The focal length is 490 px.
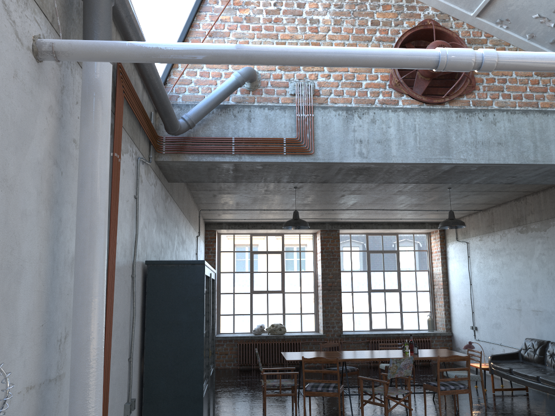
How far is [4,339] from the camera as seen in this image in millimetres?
1951

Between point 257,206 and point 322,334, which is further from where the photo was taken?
point 322,334

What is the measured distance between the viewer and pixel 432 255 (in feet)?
48.1

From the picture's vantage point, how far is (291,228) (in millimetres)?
9286

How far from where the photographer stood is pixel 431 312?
14530mm

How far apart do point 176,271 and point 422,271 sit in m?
11.4

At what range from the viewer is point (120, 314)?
3861 mm

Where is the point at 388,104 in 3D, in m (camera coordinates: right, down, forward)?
(1.32, -1.23, 5.87)

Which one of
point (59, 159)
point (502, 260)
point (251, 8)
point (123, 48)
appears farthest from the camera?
point (502, 260)

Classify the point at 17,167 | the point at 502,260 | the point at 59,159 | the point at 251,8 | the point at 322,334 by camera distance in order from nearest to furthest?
the point at 17,167, the point at 59,159, the point at 251,8, the point at 502,260, the point at 322,334

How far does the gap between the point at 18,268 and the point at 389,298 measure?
1344 cm

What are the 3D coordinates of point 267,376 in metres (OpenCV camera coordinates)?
(-0.25, 4.03, 11.83)

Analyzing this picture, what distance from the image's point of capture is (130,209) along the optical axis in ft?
13.9

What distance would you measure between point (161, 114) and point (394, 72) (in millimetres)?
2874

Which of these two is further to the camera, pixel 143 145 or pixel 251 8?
pixel 251 8

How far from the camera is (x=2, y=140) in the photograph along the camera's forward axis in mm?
1936

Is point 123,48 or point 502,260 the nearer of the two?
point 123,48

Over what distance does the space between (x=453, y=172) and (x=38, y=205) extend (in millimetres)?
5116

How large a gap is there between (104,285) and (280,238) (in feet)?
40.2

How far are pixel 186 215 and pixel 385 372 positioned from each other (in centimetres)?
484

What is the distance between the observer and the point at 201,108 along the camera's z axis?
5.33m

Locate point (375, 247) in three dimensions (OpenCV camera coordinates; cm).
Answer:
(294, 118, 1477)

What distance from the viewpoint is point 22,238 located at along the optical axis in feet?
6.93
